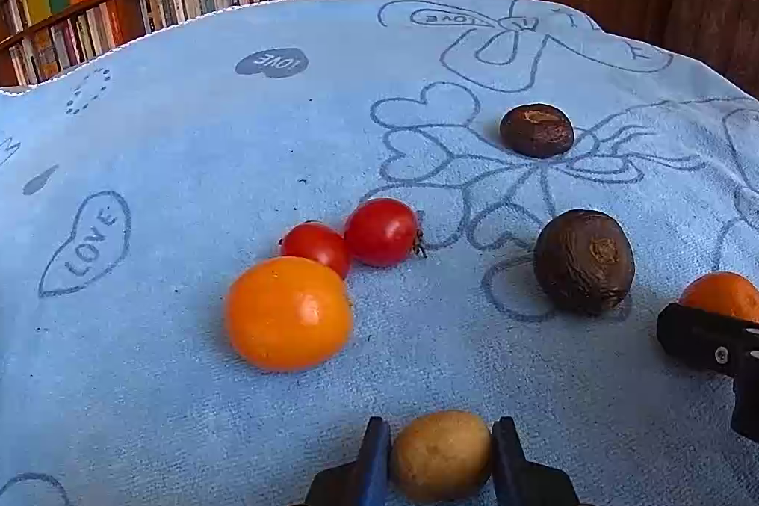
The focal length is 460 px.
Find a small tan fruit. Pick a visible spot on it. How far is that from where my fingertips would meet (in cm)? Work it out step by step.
Where the fingertips would meet: pixel (436, 437), depth ~ 13.1 cm
Small tan fruit: pixel (444, 449), depth ~ 11.1 cm
Forward = object depth - fingertip depth = 11.1 - 13.1 = -2.0 cm
Right of the fingertips ~ 0.2 cm
Down from the fingertips ~ -0.2 cm
Distance = sqrt(forward**2 + right**2 + down**2) = sqrt((-2.0)**2 + 0.2**2 + (-0.2)**2) = 2.0 cm
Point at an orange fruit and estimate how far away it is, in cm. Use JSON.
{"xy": [286, 318], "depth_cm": 13.2}
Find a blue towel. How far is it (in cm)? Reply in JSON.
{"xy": [107, 196], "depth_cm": 21.2}
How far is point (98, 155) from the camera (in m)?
0.242
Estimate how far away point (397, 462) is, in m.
0.114
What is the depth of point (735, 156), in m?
0.253
